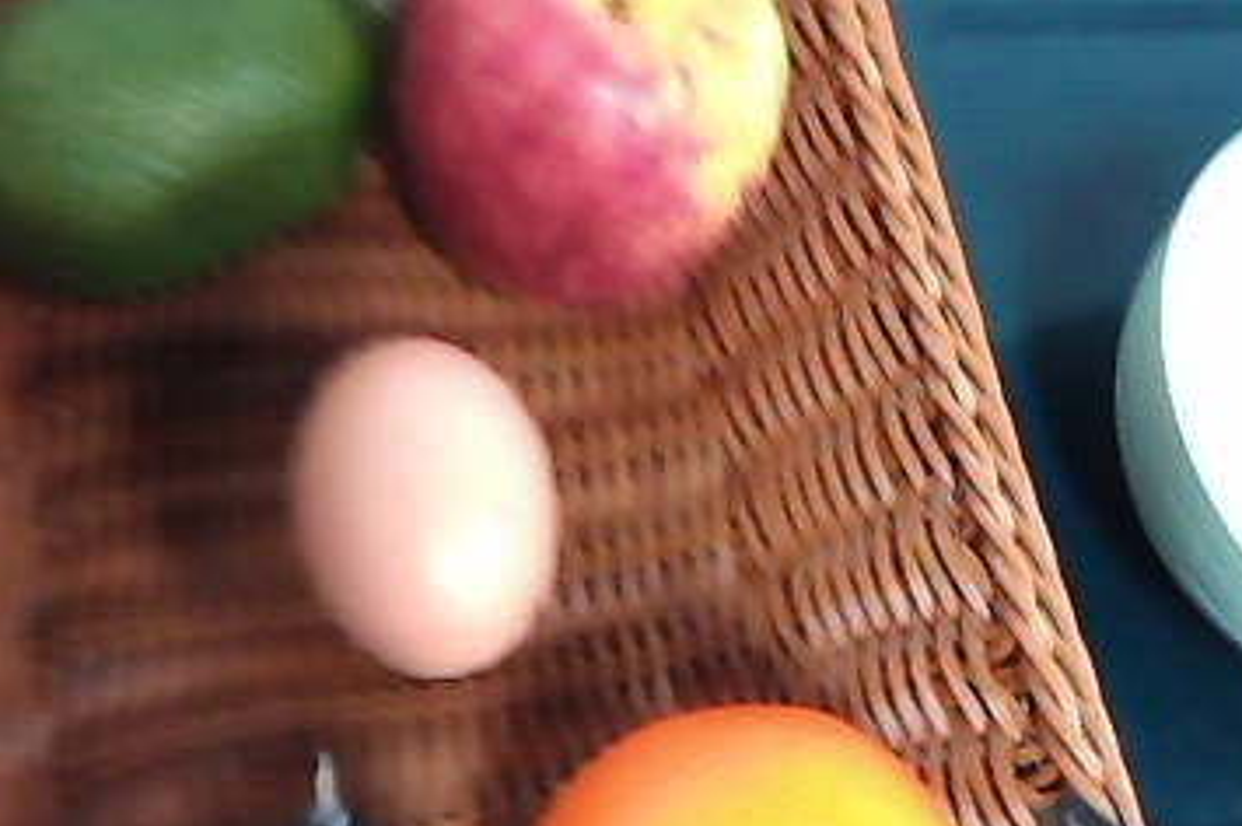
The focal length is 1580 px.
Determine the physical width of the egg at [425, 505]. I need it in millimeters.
About 45 mm across.

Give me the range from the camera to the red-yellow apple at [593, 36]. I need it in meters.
Approximately 0.265 m.

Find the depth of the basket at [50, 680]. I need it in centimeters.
That's 26.9 cm.

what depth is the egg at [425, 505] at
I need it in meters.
It's roughly 0.264 m from the lens.

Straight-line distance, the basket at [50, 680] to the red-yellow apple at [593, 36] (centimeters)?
14.1 cm or so.

